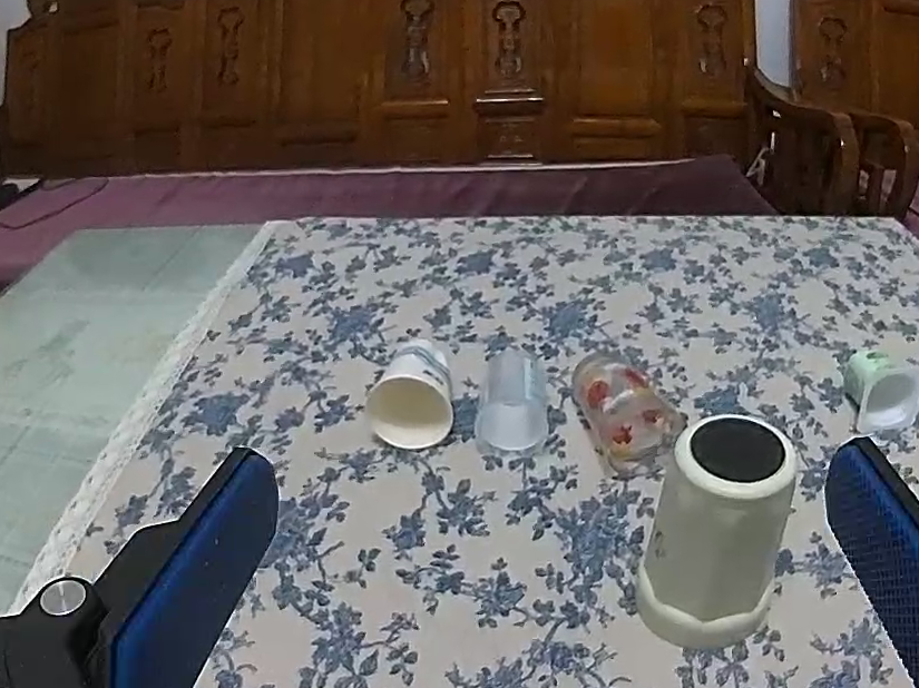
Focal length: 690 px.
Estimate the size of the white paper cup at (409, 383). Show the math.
Real span ≈ 9.3 cm
Edge pixels: (409, 341), (409, 449)
Span in pixels = 449 - 341 = 108 px
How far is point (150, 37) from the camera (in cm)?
152.7
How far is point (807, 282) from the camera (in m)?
0.821
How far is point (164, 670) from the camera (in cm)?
6.8
